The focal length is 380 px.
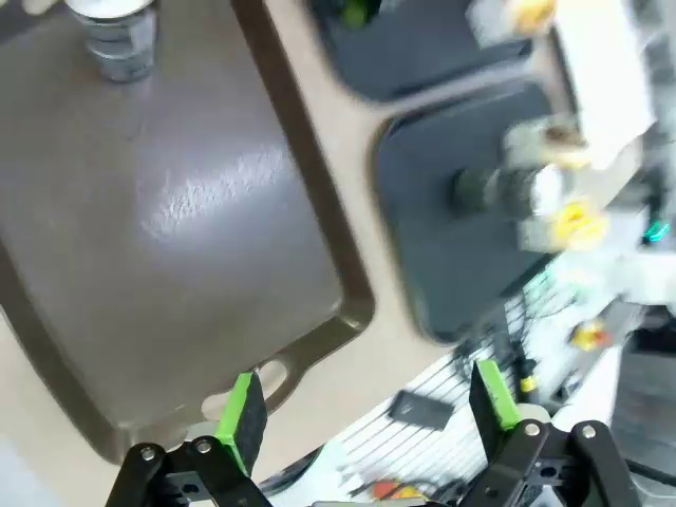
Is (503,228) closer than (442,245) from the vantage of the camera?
No

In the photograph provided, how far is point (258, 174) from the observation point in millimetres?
307

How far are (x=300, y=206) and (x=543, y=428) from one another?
27.5 centimetres

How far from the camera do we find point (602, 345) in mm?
1014

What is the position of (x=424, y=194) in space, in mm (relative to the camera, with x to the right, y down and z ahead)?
(91, -67, 393)

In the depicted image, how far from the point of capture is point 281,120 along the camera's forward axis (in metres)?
0.308

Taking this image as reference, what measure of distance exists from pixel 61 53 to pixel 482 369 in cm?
34.6

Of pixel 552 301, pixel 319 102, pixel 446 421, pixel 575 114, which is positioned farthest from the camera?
pixel 552 301

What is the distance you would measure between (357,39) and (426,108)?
0.104 m

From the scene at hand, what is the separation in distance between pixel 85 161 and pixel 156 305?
12.8 centimetres

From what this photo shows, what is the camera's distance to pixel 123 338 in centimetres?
27.1

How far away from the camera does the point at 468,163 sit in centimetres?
41.8

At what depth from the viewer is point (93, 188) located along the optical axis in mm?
247

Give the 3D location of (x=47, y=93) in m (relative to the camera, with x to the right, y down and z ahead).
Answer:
(-0.225, -0.128, 0.215)

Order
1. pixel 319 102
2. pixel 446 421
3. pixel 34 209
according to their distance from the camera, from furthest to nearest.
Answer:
pixel 446 421 > pixel 319 102 > pixel 34 209

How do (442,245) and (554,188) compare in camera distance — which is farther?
(442,245)

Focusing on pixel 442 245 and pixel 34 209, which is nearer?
pixel 34 209

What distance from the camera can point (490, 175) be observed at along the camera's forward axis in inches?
13.93

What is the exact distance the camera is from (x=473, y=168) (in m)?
0.421

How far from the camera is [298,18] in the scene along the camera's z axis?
300 mm

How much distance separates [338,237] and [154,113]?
0.621ft

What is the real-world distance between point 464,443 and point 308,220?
657 millimetres

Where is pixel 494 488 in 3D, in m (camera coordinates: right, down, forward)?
(0.034, 0.049, 0.067)
